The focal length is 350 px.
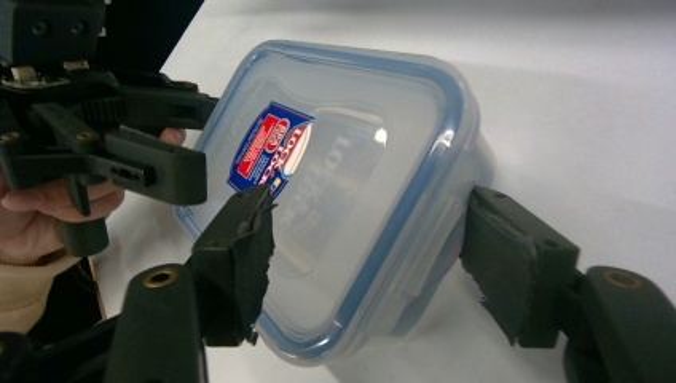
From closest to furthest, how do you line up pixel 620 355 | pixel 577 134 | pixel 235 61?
pixel 620 355 < pixel 577 134 < pixel 235 61

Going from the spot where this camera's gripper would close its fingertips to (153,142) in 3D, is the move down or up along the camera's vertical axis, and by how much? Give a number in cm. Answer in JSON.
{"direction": "up", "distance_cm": 2.5}

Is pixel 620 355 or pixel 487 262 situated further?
pixel 487 262

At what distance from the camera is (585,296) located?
59mm

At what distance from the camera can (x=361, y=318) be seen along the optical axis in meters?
0.09

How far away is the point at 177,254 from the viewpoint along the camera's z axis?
0.796ft

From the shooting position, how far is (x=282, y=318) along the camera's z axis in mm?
99

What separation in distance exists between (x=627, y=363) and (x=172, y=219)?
0.27 meters

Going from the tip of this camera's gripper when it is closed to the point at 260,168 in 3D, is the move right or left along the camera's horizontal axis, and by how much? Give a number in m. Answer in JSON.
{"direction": "left", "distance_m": 0.038}

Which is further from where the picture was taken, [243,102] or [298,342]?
[243,102]

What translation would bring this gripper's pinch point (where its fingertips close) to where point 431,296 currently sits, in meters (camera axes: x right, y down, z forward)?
(0.025, 0.031, 0.012)

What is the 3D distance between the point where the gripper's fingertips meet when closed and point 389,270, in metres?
0.03

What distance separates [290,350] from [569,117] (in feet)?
0.39

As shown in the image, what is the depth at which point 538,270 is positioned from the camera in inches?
2.52

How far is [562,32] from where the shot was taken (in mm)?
132

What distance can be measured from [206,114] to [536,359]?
0.19 m

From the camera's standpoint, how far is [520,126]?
5.08 inches

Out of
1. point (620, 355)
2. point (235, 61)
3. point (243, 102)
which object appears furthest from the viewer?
point (235, 61)

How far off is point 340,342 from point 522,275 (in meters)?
0.05

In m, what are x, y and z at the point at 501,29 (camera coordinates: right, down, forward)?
(0.071, -0.070, 0.150)

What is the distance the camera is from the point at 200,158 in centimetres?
13.2

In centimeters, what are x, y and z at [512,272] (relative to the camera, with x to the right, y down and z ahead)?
(3.6, 1.7, 7.1)

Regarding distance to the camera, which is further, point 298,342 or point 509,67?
point 509,67

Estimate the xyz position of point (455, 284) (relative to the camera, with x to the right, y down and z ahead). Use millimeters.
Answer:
(41, 33, 122)

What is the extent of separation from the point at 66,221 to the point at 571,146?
24.3 cm

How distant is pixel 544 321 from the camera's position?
0.07 m

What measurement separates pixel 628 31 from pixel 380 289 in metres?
0.12
